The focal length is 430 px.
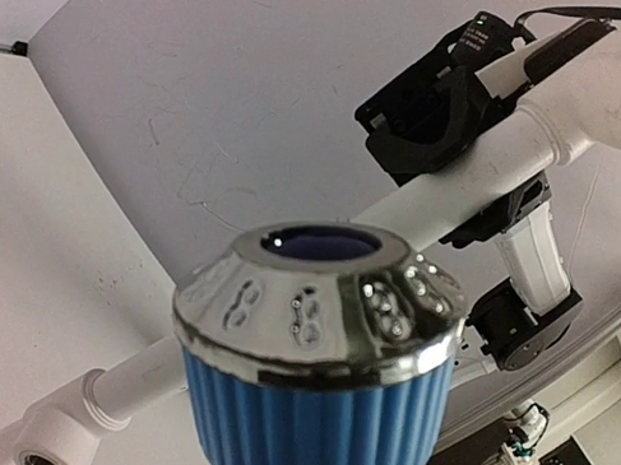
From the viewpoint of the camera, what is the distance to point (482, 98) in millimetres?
178

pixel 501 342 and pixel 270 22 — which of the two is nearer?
pixel 501 342

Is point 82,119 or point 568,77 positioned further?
point 82,119

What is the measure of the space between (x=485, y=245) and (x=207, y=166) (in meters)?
0.473

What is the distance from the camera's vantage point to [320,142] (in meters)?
0.657

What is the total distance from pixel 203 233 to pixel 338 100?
30.3cm

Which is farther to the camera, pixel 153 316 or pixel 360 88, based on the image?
pixel 360 88

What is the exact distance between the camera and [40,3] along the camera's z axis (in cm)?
55.9

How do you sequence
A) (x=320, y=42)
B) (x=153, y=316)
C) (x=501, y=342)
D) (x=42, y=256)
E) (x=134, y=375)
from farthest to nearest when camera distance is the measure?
1. (x=320, y=42)
2. (x=153, y=316)
3. (x=501, y=342)
4. (x=42, y=256)
5. (x=134, y=375)

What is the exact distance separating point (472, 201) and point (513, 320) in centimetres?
39.4

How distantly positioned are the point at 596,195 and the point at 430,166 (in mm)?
657

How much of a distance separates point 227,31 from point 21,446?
0.623 meters

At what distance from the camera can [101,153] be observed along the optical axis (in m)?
0.665

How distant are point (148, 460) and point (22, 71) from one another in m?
0.619

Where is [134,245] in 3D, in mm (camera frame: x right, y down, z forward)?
(-273, 22, 638)

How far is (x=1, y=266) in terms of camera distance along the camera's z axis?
37.5 cm

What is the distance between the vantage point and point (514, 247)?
1.279 feet

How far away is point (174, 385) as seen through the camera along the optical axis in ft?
0.590

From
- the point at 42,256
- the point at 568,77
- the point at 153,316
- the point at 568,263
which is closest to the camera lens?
the point at 568,77

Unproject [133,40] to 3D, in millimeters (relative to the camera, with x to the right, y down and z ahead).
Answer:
(-295, -312, 626)

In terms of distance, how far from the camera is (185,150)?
66.5cm

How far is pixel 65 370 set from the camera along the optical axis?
14.98 inches

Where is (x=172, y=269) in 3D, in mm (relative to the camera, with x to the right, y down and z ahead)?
(-231, 63, 703)
